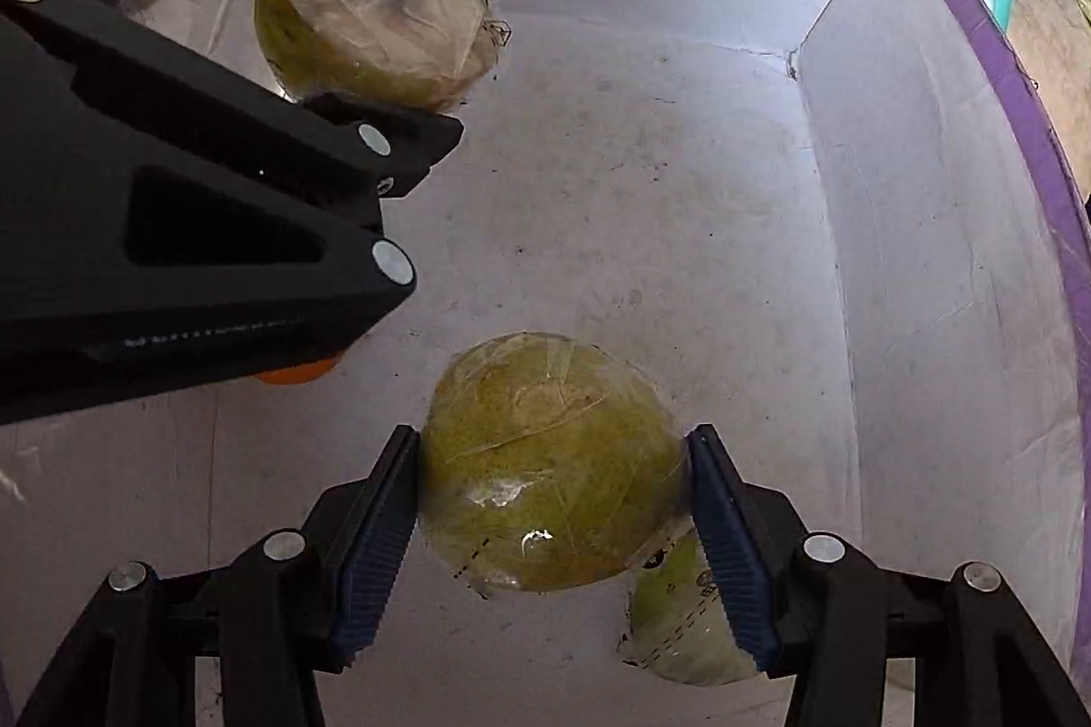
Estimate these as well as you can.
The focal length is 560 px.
Which one, the plastic-wrapped yellow-brown fruit at (376, 18) or the plastic-wrapped green fruit at (552, 474), is not the leftmost of the two?
the plastic-wrapped green fruit
If the plastic-wrapped yellow-brown fruit at (376, 18) were pushed straight toward the plastic-wrapped green fruit at (552, 474), which way would it move from the camera's view, left or right?
right
